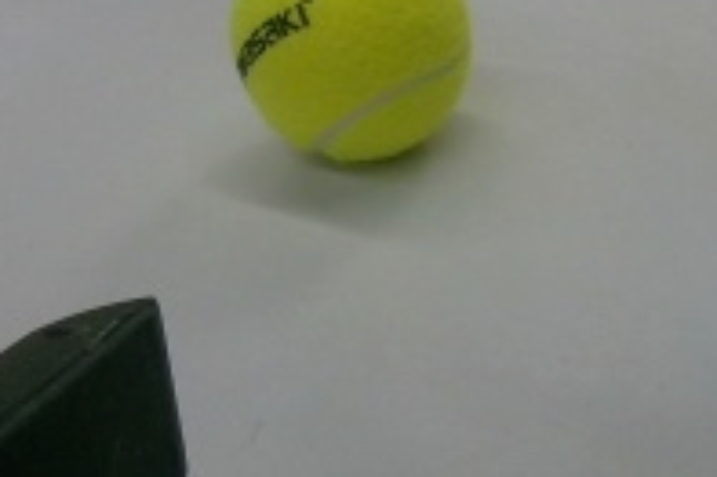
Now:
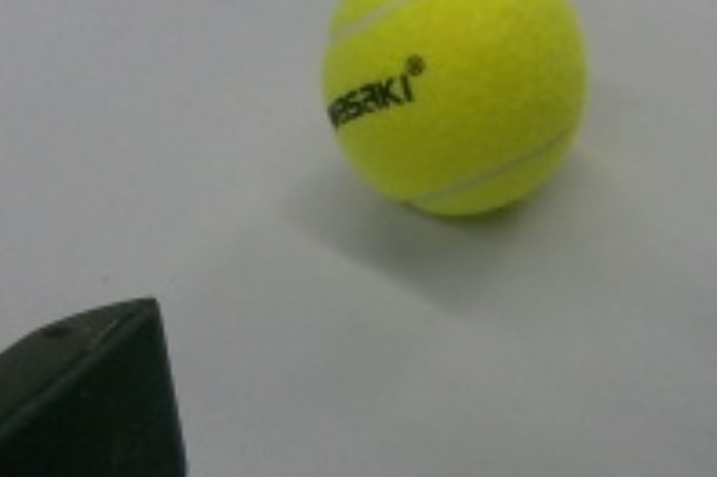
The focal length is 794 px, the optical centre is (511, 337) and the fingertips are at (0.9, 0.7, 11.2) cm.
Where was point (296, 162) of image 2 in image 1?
[215, 137]
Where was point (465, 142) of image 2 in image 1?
[360, 61]
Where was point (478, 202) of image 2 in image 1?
[382, 135]
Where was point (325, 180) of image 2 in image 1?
[243, 151]
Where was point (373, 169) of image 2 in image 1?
[280, 110]
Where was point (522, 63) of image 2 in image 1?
out of view
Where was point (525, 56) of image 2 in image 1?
out of view
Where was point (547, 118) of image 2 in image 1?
[434, 42]
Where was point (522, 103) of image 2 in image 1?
[407, 24]
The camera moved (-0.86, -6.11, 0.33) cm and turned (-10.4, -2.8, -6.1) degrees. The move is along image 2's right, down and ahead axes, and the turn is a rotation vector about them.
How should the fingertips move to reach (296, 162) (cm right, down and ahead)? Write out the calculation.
Same point in image 1: (215, 137)
Lens distortion: small
Without the rotation = (215, 137) rotated by (10.4, 2.8, 6.1) degrees = (272, -51)
Shift in y = -51 - 162 = -213 px
Pixels from centre = -51 - 337 = -388 px
Depth = (focal length * move down - pixels from centre * move ahead) / shift = (794 * (-6.11) - (-388) * 0.33) / (-213) = (-4851.34 - (-128.04)) / (-213) = -4723.3 / (-213) = 22.2 cm
Right of the camera = (x - centre x) * depth / focal length = (296 - 511) * 22.2 / 794 = -6.0 cm
Down from the camera = (y - centre y) * depth / focal length = (162 - 337) * 22.2 / 794 = -4.9 cm
From the fingertips = (right, down, depth) - fingertips = (-6.0, -4.9, 22.2) - (0.9, 0.7, 11.2) = (-6.9, -5.6, 11.0) cm
Between the fingers? no
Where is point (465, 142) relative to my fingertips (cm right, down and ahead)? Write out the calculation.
Same point in image 1: (360, 61)
Lens distortion: small
Without the rotation = (360, 61) rotated by (10.4, 2.8, 6.1) degrees = (429, -124)
Shift in y = -124 - 142 = -266 px
Pixels from centre = -124 - 337 = -461 px
Depth = (focal length * move down - pixels from centre * move ahead) / shift = (794 * (-6.11) - (-461) * 0.33) / (-266) = (-4851.34 - (-152.13)) / (-266) = -4699.21 / (-266) = 17.7 cm
Right of the camera = (x - centre x) * depth / focal length = (465 - 511) * 17.7 / 794 = -1.0 cm
Down from the camera = (y - centre y) * depth / focal length = (142 - 337) * 17.7 / 794 = -4.3 cm
From the fingertips = (right, down, depth) - fingertips = (-1.0, -4.3, 17.7) - (0.9, 0.7, 11.2) = (-1.9, -5.0, 6.5) cm
Between the fingers? no
